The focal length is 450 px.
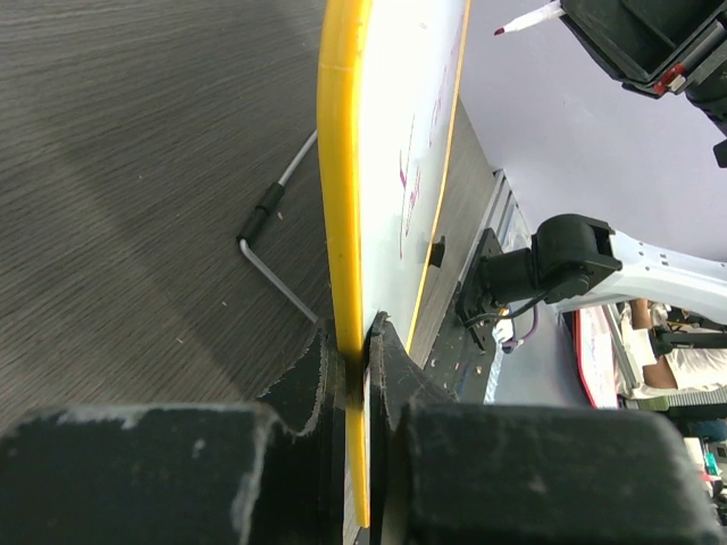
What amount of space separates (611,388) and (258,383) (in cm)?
92.5

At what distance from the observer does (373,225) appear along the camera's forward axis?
109 millimetres

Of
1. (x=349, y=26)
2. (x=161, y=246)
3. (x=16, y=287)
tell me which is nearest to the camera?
(x=349, y=26)

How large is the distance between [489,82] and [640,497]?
30.58 inches

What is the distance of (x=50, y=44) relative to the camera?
20.5 cm

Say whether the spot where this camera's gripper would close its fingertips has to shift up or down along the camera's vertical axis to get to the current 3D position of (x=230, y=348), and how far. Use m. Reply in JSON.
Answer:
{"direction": "down", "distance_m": 0.022}

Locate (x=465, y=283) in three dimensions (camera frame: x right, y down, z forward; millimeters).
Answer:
(118, 10, 527)

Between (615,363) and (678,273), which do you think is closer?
(678,273)

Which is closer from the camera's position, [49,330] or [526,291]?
[49,330]

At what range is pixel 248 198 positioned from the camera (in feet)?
0.930

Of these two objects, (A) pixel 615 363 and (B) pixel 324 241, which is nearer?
(B) pixel 324 241

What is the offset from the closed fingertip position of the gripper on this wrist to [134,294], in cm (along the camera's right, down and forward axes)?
(-10.5, -0.9, 6.0)

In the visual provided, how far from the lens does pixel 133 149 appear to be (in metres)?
0.226

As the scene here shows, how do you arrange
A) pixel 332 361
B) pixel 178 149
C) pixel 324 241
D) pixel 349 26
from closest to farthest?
1. pixel 349 26
2. pixel 332 361
3. pixel 178 149
4. pixel 324 241

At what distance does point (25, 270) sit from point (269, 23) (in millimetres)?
267

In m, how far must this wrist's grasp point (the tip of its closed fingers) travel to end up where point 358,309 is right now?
0.044

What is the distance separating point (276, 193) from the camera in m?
0.302

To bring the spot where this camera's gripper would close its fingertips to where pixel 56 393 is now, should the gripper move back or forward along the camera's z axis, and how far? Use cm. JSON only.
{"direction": "forward", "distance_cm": 2.4}

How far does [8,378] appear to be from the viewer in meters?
0.163

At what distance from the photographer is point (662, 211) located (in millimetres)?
730

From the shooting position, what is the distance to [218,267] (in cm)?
25.1

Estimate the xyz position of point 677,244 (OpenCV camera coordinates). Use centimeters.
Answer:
(53.4, -5.2, 75.2)

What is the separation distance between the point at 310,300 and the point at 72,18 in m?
0.200

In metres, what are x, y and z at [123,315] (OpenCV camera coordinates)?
(-0.110, 0.018, 0.202)

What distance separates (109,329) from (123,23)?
0.168 meters

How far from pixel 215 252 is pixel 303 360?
16.8 centimetres

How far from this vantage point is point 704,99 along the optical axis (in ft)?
1.035
